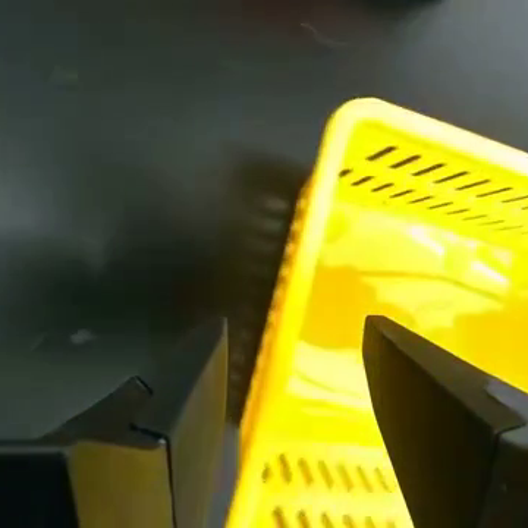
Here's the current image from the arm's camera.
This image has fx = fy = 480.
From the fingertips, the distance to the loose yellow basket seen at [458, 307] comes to 0.08 meters.
